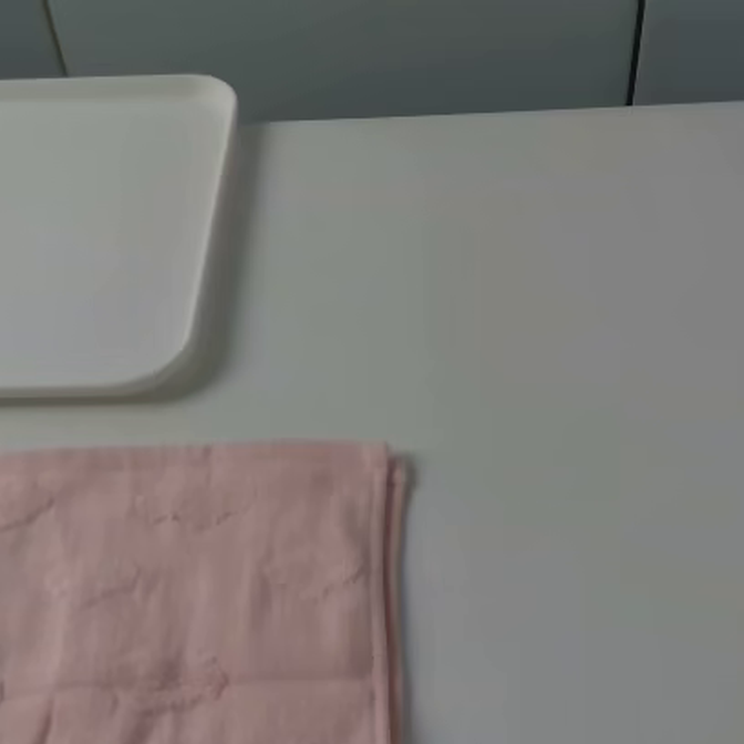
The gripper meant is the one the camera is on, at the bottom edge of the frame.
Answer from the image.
Measured sideways from the fingers, the position of the pink towel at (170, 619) is 3.0 in left.
The forward distance from the fingertips along the gripper's pointing direction to the pink towel is 9.9 in.
